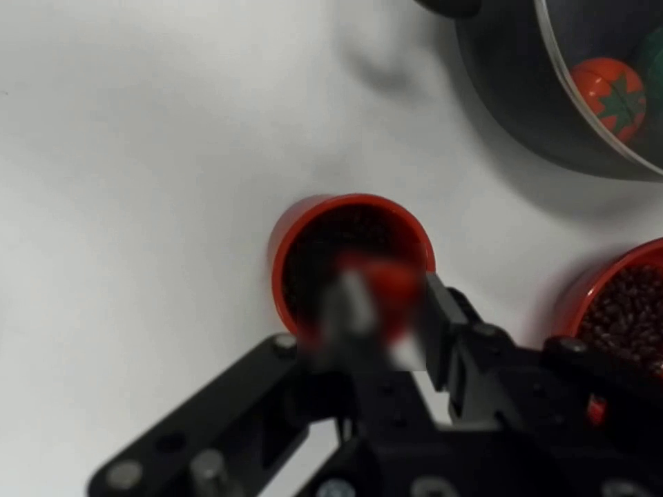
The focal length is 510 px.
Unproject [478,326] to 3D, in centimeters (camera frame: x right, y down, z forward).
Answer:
(3.8, 2.0, 13.4)

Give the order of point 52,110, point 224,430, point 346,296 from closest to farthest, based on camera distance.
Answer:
point 224,430
point 346,296
point 52,110

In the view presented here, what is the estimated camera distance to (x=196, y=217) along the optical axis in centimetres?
33.6

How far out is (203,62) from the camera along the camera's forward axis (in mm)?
318

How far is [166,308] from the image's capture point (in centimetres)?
34.4

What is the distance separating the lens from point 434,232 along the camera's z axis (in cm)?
37.7

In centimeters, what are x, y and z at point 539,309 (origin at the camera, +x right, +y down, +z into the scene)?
(16.2, 4.8, 40.9)

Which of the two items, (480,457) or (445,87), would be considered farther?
(445,87)

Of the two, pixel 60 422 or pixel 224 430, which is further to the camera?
pixel 60 422

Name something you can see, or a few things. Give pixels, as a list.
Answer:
- cup (364,199)

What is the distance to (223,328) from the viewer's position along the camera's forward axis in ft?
1.17

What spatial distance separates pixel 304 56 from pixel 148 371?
241 millimetres

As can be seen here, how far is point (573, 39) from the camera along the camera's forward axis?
37.1 cm

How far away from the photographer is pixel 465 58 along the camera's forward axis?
1.101ft

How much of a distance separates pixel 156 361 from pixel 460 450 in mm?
299

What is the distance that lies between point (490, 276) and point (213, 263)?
208 mm

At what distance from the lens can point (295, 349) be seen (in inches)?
4.63

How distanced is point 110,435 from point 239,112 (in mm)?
246
